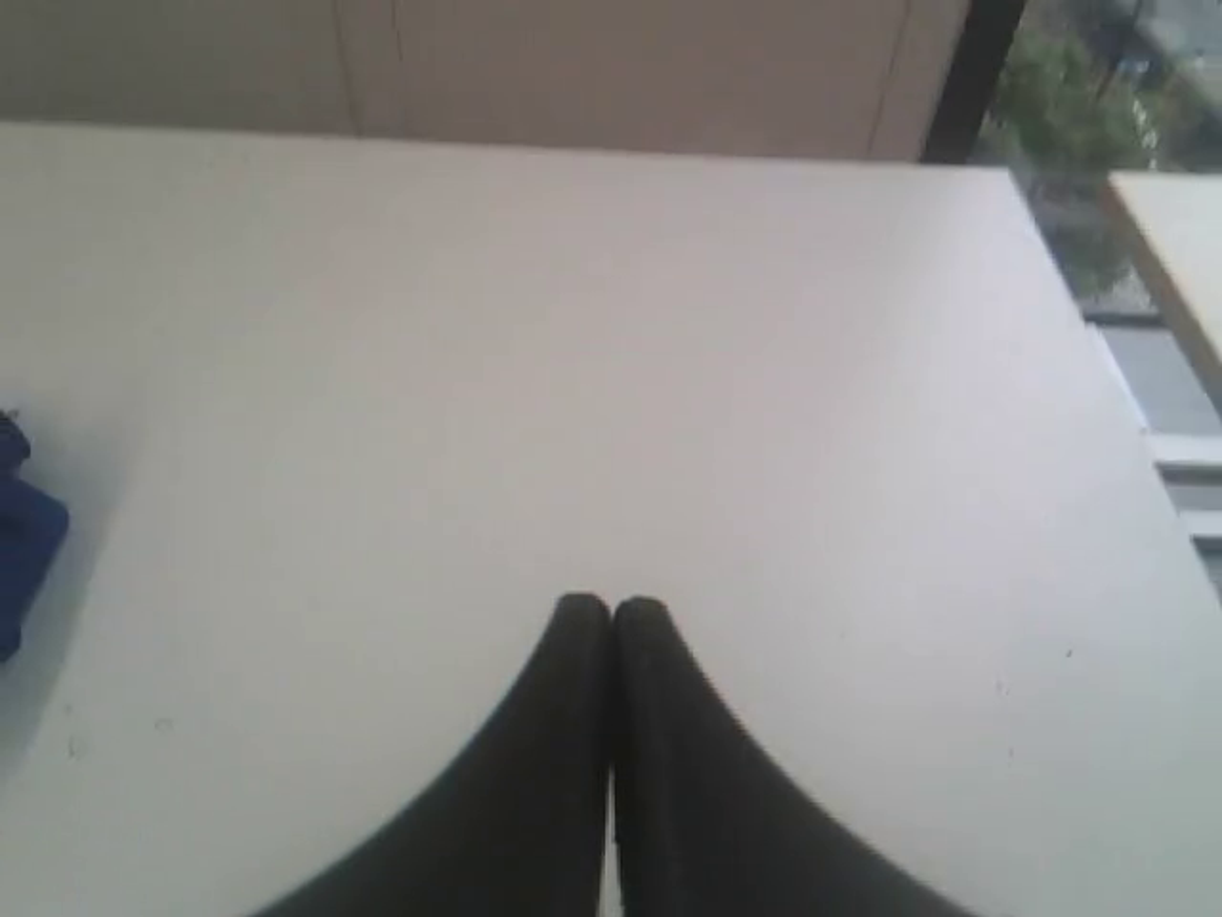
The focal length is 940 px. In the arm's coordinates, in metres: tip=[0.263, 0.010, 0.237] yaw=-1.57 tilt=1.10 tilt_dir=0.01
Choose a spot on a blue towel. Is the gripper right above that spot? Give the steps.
Blue towel: at (31, 516)
Going straight down, the gripper lands: below the picture
Gap right in the picture ≈ -0.243 m
Gap up in the picture ≈ 0.184 m
Picture right, in the arm's axes = (cos(yaw), sin(yaw)) = (cos(-1.57), sin(-1.57)) = (0.001, -1.000)
Picture up, in the arm's axes = (-sin(yaw), cos(yaw)) = (1.000, 0.001)
Move = gap right · picture right + gap up · picture up = -0.243 · (0.001, -1.000) + 0.184 · (1.000, 0.001) = (0.184, 0.243) m
New position = tip + move = (0.263, 0.010) + (0.184, 0.243) = (0.447, 0.253) m
Distance to move = √(0.184² + 0.243²) = 0.305 m
Lined up (within 0.02 m)? 0.305 ≥ 0.02, so no
